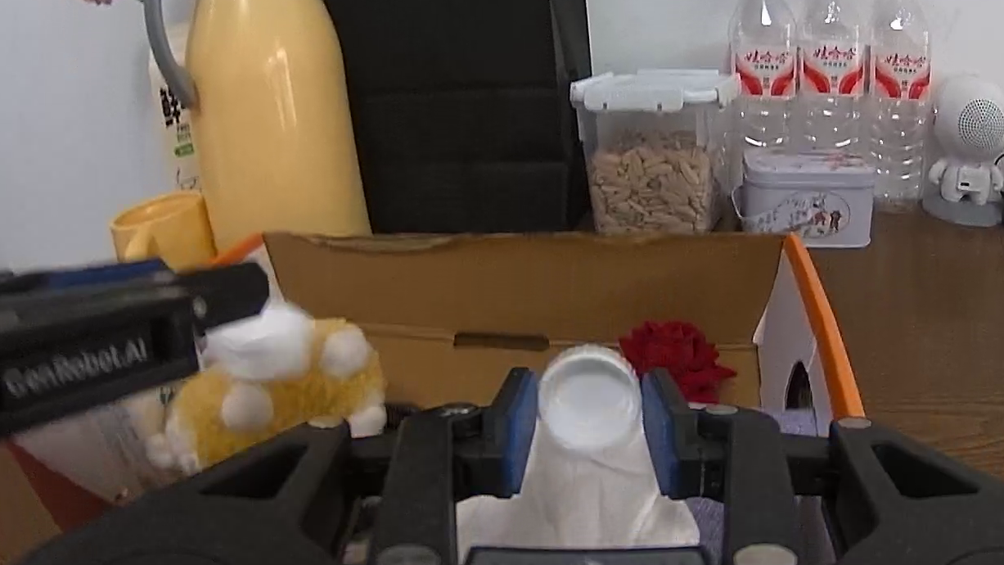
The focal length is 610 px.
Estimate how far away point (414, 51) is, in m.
0.501
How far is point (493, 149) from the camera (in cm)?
51.0
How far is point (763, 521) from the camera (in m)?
0.064
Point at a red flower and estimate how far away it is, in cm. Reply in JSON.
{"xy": [677, 347], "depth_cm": 28.4}
